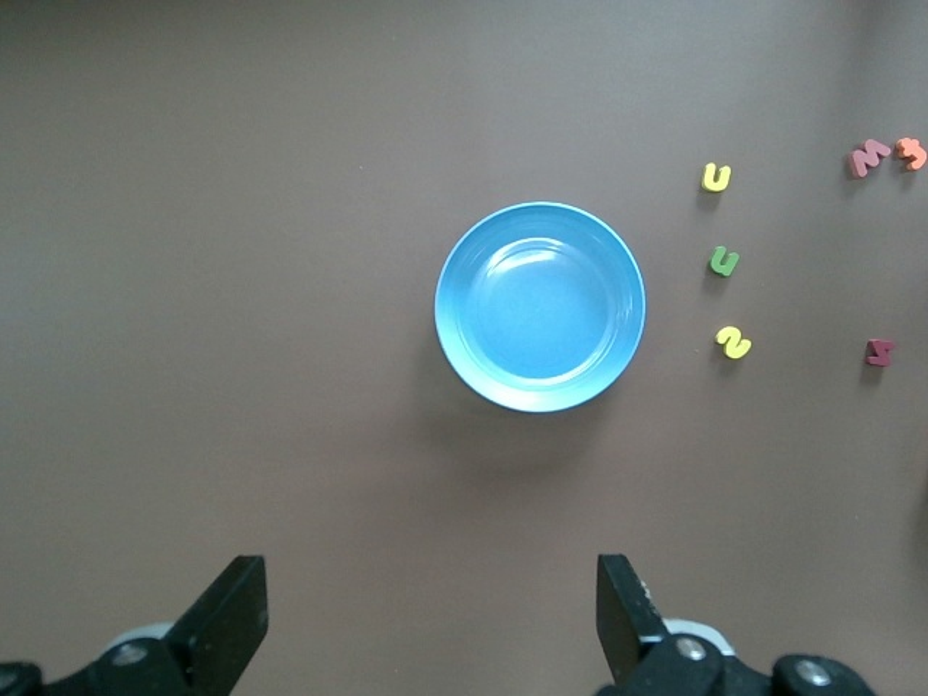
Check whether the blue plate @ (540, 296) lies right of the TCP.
Yes.

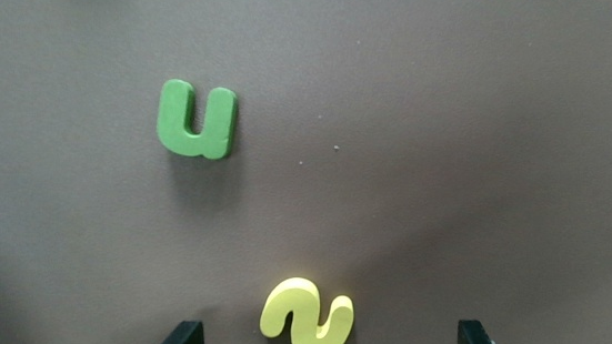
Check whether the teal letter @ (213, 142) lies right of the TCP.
No.

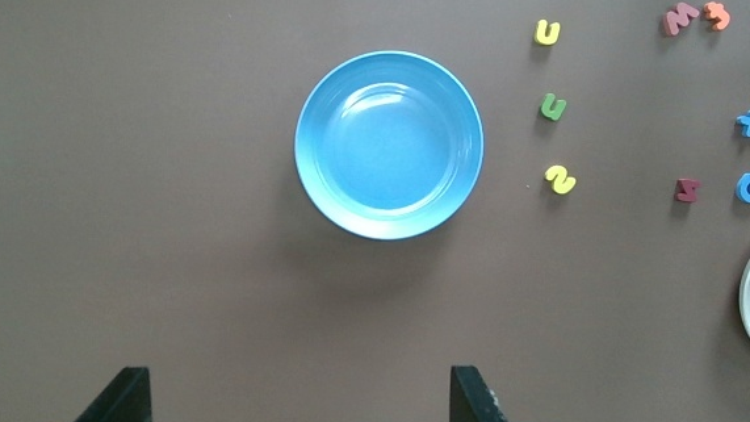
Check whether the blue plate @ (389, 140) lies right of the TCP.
Yes.

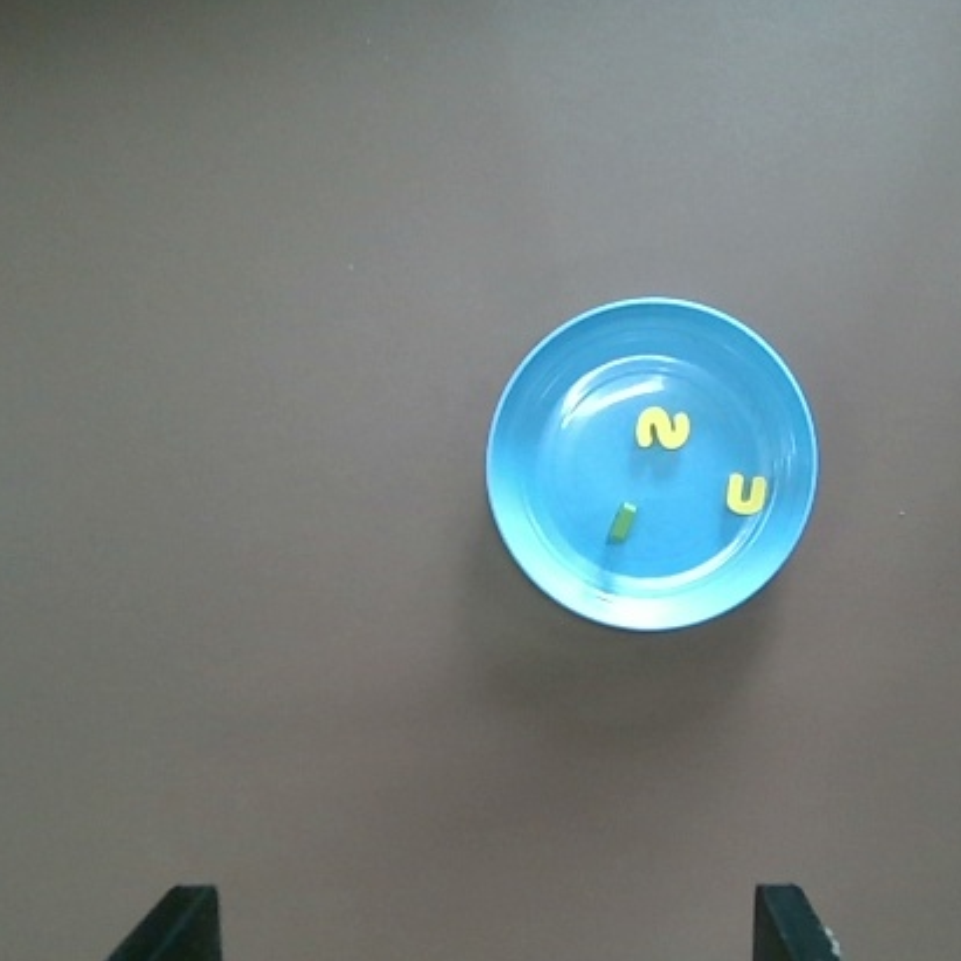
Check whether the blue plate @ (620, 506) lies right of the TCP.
Yes.

